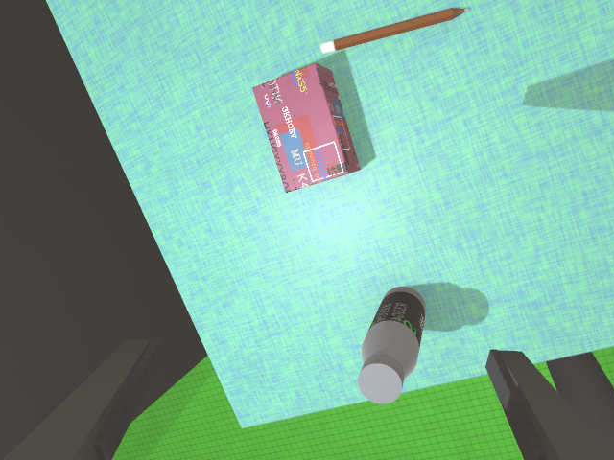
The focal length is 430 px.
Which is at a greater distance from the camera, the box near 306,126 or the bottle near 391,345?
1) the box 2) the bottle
1)

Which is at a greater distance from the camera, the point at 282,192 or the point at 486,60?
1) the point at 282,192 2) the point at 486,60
1)

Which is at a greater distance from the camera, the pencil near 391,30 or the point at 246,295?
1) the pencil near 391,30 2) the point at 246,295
2)

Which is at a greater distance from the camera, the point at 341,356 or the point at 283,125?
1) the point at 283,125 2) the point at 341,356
2)

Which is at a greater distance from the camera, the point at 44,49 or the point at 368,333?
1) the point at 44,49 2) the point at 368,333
1)

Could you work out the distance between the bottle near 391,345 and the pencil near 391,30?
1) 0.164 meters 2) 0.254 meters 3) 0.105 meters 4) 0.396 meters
2)

